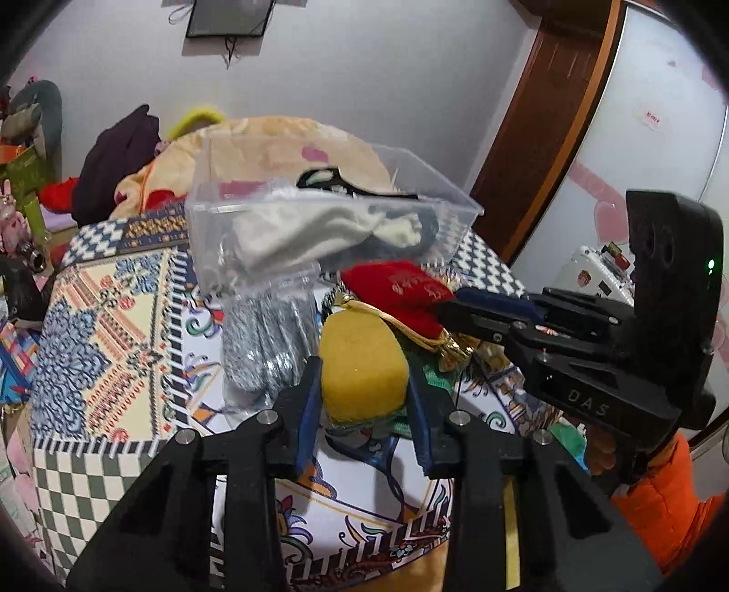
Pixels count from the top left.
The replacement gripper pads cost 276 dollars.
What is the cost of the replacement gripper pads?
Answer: The replacement gripper pads cost 276 dollars.
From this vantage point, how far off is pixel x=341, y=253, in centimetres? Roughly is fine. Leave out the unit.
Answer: 23
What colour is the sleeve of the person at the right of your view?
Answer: The sleeve is bright orange.
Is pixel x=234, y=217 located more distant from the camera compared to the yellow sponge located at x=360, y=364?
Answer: yep
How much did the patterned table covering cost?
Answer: I can't tell its price from here.
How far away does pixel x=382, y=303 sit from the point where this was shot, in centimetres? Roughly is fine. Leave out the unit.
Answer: 15
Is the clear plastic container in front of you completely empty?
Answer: No, there are things inside it, including some white fabric.
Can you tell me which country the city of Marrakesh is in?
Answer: Marrakesh is in Morocco.
